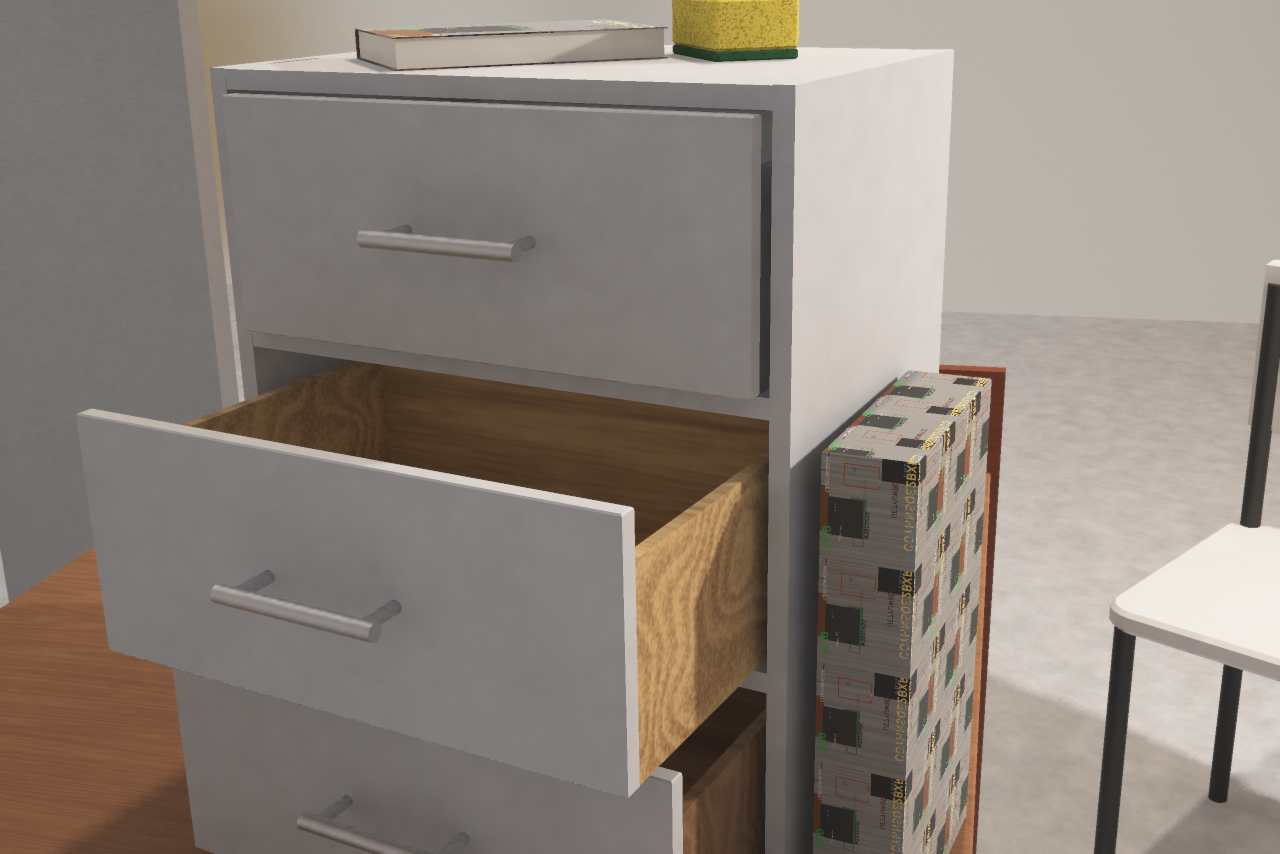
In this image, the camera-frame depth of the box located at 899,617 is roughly 82.4cm.
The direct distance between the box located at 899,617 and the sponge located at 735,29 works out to 37.5cm.
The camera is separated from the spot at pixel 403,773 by 88.2cm.
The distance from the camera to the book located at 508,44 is 91.7cm.
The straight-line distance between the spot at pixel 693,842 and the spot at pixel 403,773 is 18.2cm.
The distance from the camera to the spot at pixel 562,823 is 83.1cm.
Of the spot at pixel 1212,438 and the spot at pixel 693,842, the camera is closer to the spot at pixel 693,842.
